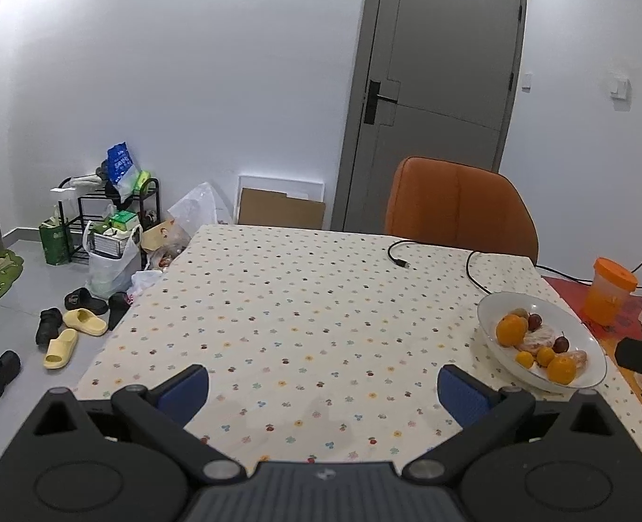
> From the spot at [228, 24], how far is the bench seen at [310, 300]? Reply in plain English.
My estimate is 1.67 m.
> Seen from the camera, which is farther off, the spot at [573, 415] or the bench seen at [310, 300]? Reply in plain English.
Probably the bench seen at [310, 300].
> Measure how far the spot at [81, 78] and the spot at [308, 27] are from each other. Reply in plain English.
The distance is about 1.34 m.
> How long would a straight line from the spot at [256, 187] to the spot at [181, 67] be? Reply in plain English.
Straight line: 0.79 m.
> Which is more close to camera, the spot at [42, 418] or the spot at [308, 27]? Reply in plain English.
the spot at [42, 418]
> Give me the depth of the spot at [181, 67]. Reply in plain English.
I'd say 1.54 m.
